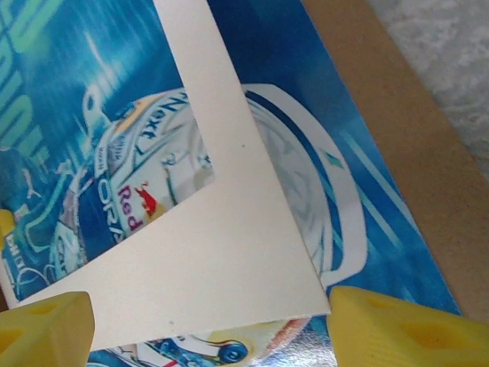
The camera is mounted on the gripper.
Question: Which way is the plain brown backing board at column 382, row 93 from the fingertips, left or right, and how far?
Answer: right: 5.7cm

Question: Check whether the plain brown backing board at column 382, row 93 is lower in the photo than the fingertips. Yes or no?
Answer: no

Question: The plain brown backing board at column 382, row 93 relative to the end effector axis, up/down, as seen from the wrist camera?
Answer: up: 4.7cm

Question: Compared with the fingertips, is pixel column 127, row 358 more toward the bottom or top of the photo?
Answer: bottom

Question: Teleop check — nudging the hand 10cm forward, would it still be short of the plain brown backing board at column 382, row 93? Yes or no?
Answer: no

